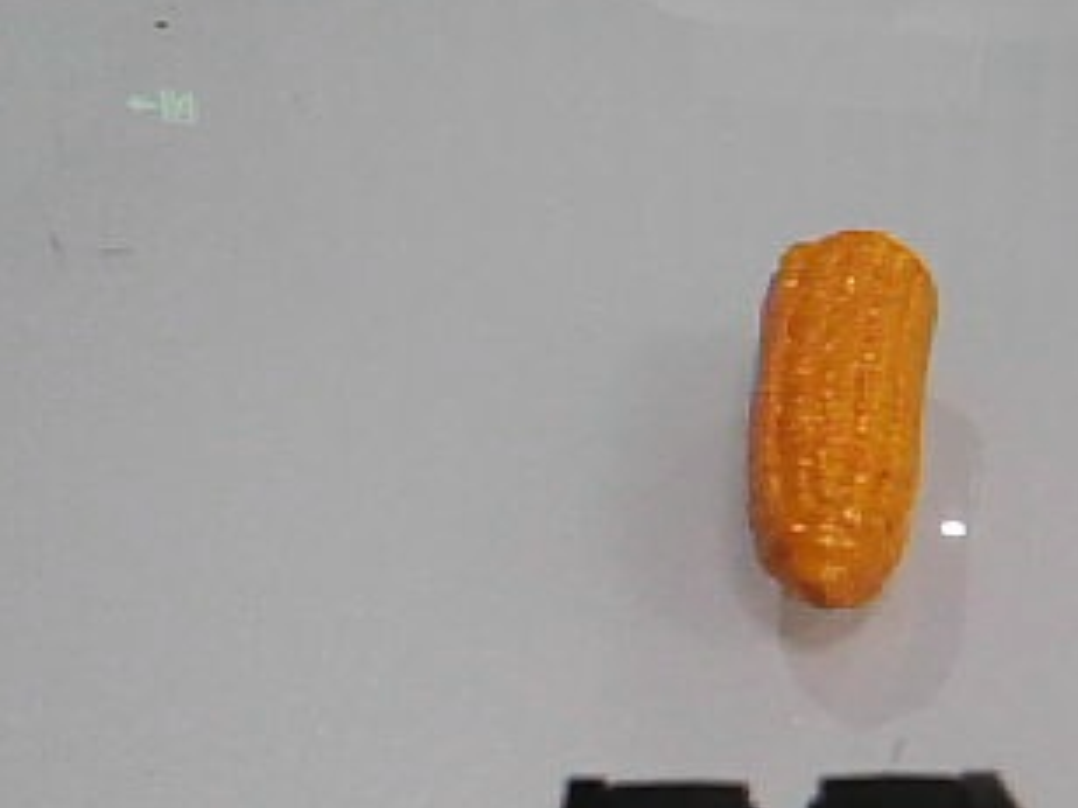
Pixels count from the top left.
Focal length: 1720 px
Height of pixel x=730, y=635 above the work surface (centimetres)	0
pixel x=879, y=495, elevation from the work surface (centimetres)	3
